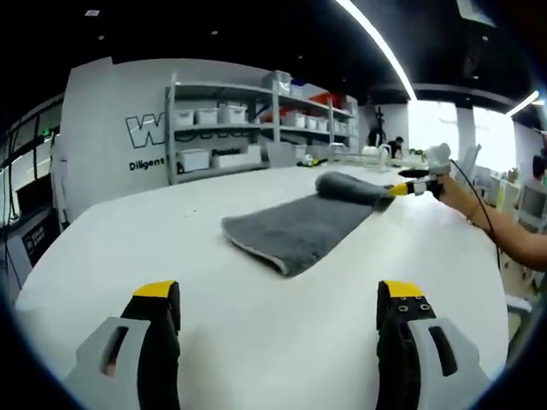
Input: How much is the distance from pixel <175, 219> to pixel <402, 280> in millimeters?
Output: 432 millimeters
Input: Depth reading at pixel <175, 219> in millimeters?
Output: 368 millimeters
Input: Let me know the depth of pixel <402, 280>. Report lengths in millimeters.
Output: 151 millimeters
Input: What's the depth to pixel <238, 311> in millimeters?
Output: 139 millimeters
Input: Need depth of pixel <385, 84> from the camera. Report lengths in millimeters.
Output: 3638 millimeters
